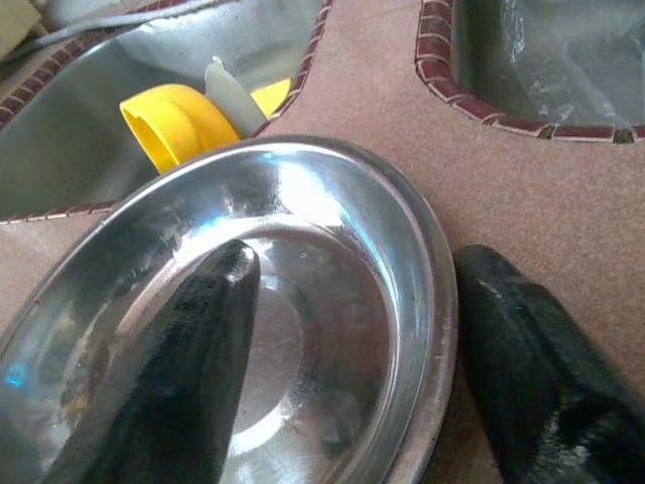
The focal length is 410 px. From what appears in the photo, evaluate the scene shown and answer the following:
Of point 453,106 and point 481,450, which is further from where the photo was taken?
point 453,106

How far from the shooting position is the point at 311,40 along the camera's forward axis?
25.1cm

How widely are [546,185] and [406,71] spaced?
95 millimetres

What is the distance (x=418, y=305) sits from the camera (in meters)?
0.097

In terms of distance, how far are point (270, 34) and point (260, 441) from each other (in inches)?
16.51

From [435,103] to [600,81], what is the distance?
22.5cm

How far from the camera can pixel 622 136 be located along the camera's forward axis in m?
0.121

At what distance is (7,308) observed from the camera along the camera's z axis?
19.8 centimetres

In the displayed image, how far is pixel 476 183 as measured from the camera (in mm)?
132

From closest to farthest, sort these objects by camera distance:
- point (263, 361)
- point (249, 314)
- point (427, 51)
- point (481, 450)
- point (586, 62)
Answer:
point (481, 450) < point (249, 314) < point (263, 361) < point (427, 51) < point (586, 62)

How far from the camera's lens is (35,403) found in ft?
0.464

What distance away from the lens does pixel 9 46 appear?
0.506m

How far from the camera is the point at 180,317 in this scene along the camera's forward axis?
69 mm

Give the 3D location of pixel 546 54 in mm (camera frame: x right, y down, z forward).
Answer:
(178, -144, 316)

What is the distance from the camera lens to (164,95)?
0.248 metres

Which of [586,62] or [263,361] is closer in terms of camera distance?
[263,361]

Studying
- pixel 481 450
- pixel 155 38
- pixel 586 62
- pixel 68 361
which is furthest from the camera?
pixel 155 38

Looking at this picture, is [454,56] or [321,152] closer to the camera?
[321,152]

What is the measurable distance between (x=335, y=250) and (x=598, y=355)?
0.289 feet

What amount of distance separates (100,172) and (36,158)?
0.239 feet

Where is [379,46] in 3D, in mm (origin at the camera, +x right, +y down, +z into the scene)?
(31, -100, 212)

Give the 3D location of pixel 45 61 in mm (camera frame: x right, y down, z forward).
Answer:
(-329, -211, 482)

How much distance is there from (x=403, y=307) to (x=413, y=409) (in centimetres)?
4.1
